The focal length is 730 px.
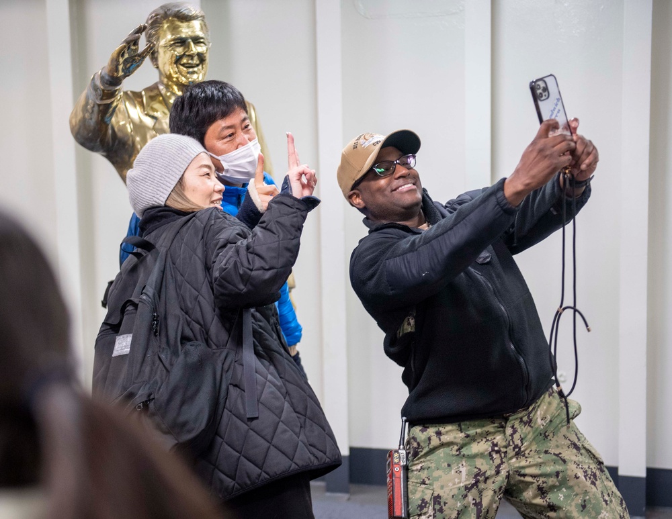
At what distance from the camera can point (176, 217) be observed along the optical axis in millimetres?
1822

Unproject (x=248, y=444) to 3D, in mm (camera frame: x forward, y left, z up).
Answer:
(1612, 191, -407)

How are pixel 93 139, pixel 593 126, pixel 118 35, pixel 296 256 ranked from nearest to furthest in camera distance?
pixel 296 256, pixel 93 139, pixel 593 126, pixel 118 35

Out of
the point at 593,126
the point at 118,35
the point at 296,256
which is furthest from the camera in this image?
the point at 118,35

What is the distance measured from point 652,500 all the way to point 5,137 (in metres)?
3.94

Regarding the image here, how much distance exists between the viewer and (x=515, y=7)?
3.50 metres

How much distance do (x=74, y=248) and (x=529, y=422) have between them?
2902mm

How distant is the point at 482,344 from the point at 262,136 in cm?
158

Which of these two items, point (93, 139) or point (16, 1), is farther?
point (16, 1)

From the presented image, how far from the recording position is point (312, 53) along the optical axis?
3.85m

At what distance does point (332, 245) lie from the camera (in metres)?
3.69

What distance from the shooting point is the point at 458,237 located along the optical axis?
1703mm

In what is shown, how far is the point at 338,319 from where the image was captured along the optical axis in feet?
12.1

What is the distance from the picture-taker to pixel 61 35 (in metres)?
3.93

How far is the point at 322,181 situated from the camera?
12.1 ft

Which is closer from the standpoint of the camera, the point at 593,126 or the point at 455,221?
the point at 455,221

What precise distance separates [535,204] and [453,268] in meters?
0.42

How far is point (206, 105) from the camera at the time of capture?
213 cm

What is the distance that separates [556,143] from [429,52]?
2.12m

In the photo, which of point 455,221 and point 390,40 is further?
point 390,40

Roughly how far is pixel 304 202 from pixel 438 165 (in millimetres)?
2057

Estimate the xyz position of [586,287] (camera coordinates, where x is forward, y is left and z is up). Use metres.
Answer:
(3.47, -1.19, -0.13)

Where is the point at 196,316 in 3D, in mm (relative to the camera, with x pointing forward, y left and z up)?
(1683, 320, -131)
